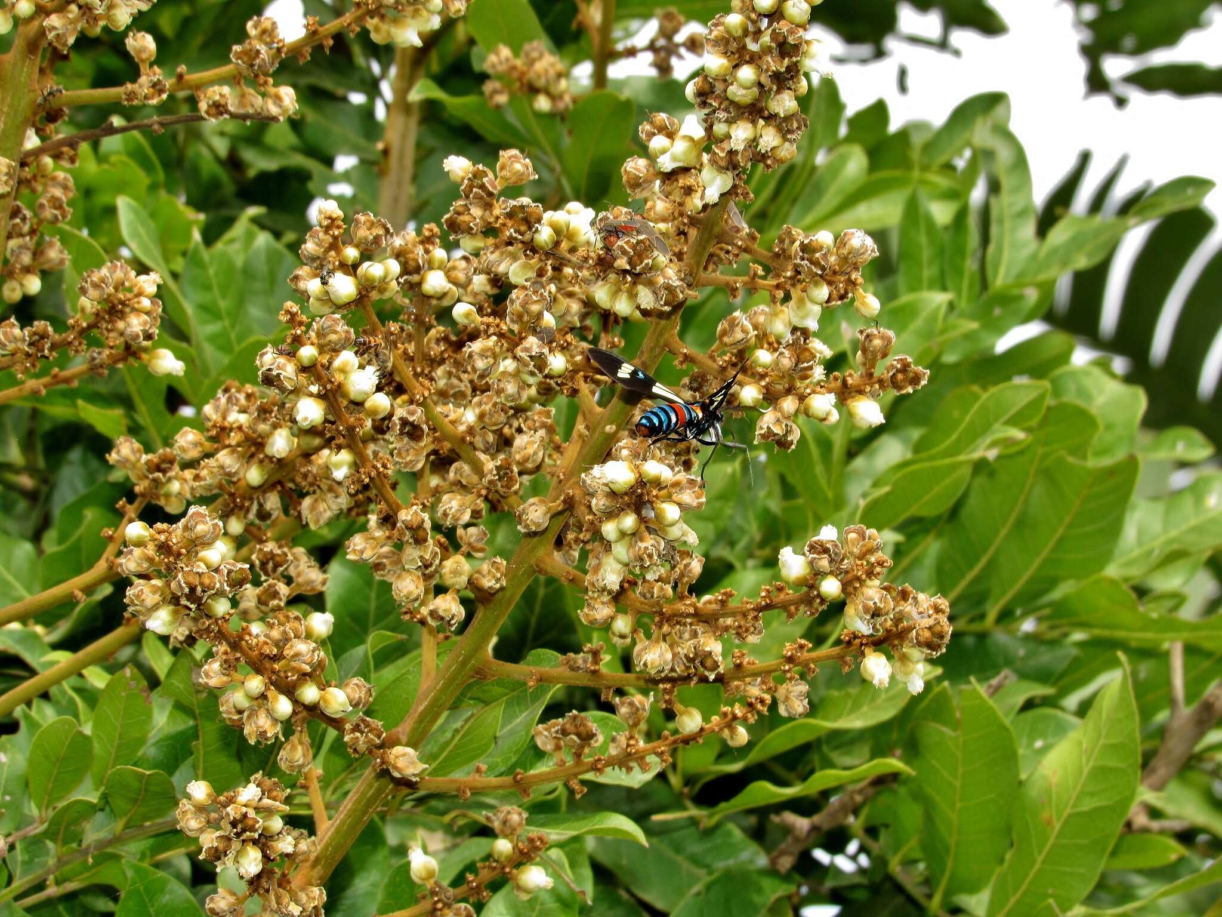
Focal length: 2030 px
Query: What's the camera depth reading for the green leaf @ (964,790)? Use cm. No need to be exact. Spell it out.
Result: fifty centimetres
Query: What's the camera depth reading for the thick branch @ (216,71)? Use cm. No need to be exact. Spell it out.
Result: forty-five centimetres
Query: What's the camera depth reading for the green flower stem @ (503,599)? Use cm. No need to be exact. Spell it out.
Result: forty centimetres
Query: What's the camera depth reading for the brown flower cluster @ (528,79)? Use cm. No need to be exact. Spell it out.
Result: fifty-nine centimetres
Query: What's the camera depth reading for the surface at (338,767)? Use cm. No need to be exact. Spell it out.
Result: forty-four centimetres
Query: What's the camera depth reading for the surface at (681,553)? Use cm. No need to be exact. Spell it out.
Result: forty centimetres
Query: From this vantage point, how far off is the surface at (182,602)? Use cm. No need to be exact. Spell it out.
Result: thirty-nine centimetres
